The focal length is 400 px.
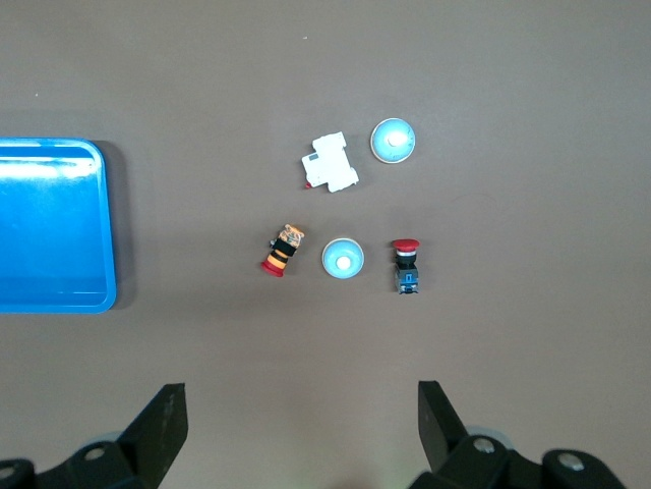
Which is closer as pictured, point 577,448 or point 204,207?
point 204,207

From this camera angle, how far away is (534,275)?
61.5 cm

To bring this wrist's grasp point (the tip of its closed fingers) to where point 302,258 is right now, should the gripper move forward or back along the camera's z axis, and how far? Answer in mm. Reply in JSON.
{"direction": "forward", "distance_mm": 453}

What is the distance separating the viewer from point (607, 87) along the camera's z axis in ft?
1.841

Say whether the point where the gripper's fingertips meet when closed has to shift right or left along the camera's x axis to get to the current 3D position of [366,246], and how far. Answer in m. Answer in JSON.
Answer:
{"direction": "right", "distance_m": 0.071}

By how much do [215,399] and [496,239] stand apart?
1.738ft

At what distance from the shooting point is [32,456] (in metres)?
0.691

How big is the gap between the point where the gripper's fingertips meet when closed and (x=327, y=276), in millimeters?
458

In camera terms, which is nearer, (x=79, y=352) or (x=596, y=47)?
(x=596, y=47)

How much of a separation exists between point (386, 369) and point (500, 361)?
0.189 meters

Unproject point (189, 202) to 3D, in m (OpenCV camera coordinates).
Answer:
(-0.211, -0.067, 0.602)

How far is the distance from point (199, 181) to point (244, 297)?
19.3 cm

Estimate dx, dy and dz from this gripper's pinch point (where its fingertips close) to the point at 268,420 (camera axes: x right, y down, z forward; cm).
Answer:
(-9.1, 23.8, 50.6)

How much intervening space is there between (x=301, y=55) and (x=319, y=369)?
48.5cm

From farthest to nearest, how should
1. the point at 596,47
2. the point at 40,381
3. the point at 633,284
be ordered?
1. the point at 40,381
2. the point at 633,284
3. the point at 596,47

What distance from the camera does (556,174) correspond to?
586 millimetres

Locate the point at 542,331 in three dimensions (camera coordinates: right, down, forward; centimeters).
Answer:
(34.8, 13.8, 63.2)

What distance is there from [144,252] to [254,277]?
17.7 centimetres

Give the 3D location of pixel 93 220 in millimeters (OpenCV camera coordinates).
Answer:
(-364, -40, 606)

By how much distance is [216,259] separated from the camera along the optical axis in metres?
0.619

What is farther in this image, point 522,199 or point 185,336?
point 185,336

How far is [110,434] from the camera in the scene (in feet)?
2.231

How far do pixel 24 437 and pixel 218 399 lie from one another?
35.3cm

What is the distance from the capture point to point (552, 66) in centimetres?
55.7

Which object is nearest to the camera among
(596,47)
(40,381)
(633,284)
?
(596,47)

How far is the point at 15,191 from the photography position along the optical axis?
0.599m

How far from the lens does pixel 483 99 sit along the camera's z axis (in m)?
0.568
